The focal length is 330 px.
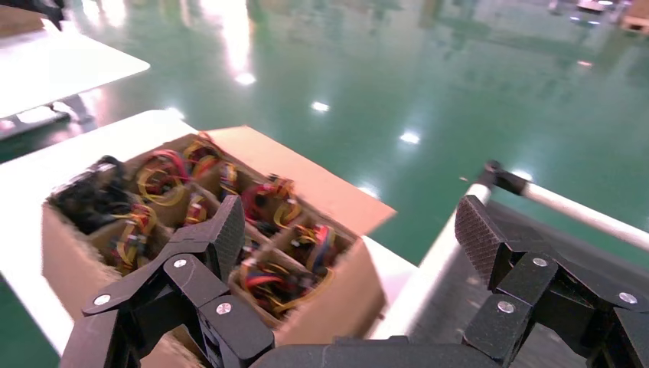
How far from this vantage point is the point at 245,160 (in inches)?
22.54

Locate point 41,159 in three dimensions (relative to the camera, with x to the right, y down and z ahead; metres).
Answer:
(-0.770, -0.077, 0.891)

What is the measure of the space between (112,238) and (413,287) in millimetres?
399

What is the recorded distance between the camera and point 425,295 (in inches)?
16.07

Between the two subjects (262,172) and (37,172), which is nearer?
(262,172)

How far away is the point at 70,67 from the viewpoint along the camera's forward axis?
1.327 m

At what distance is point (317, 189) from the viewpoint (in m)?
0.549

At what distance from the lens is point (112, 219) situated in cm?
44.7

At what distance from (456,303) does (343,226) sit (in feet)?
0.649

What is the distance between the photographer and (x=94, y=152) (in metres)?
0.925

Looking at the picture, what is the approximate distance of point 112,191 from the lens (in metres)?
0.489

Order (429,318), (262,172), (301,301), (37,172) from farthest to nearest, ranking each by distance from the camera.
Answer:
1. (37,172)
2. (262,172)
3. (429,318)
4. (301,301)

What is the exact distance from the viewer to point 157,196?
51.7cm

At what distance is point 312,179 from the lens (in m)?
0.575

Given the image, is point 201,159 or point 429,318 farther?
point 201,159

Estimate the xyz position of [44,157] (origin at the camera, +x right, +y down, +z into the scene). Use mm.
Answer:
(-767, -81, 895)

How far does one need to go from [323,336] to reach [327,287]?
57 mm

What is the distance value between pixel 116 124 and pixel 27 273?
1.762 ft

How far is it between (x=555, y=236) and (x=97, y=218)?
718 mm

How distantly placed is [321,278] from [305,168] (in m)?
0.242

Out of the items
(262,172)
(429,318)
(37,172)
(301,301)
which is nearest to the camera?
(301,301)

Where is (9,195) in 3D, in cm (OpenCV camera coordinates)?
(-75.5, 2.0, 78.6)

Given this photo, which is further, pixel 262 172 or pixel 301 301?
pixel 262 172
